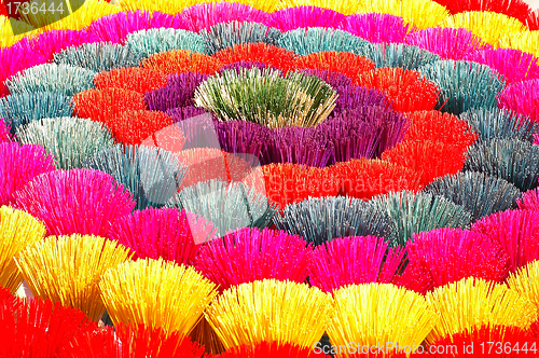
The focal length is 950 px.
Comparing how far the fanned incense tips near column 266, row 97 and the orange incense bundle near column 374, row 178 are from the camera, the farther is the fanned incense tips.
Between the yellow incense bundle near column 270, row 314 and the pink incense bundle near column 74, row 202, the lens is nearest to the yellow incense bundle.
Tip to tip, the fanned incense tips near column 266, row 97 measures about 0.46 metres.
